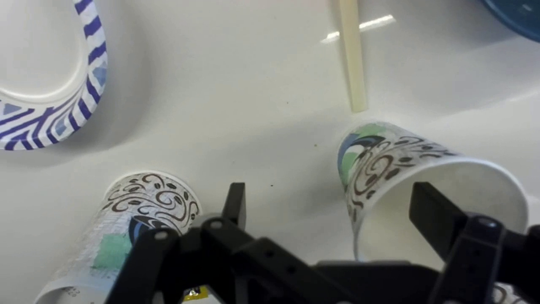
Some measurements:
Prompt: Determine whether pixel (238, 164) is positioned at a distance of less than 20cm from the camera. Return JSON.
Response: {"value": false}

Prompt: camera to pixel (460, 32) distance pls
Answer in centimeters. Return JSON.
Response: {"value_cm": 21.9}

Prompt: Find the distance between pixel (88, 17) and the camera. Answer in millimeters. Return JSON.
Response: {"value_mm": 184}

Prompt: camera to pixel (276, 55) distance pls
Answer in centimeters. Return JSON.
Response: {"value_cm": 22.5}

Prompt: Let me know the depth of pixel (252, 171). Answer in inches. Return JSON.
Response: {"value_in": 10.3}

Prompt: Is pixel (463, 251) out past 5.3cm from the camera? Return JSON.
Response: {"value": true}

